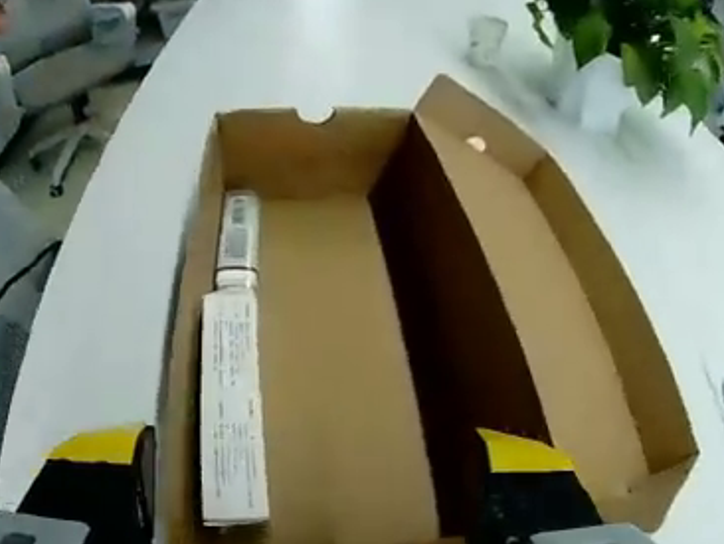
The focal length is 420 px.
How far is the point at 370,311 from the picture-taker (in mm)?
289

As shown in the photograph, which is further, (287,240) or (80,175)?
(80,175)

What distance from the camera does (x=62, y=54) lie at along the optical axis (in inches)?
48.71

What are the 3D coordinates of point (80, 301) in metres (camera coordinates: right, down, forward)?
(-0.206, 0.026, 0.258)

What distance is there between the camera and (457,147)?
31.4 cm

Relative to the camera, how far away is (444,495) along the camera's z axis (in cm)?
21.5

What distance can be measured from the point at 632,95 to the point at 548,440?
0.575 m

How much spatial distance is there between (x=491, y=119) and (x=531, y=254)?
0.130m

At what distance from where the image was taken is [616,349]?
273mm

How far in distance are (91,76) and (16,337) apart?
138.0cm

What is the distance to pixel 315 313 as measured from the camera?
282 mm

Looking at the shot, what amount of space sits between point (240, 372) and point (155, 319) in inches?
4.60

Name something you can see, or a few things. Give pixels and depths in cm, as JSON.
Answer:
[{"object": "long white packet", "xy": [232, 402], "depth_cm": 17.3}, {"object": "shoe box", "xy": [341, 382], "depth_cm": 25.2}]

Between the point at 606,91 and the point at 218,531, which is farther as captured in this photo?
the point at 606,91

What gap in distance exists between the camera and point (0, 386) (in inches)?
8.06

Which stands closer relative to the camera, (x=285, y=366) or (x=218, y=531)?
(x=218, y=531)

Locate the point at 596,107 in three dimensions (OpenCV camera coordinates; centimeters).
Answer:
(35.5, -23.0, 51.6)

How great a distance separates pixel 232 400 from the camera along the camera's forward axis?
6.84 inches
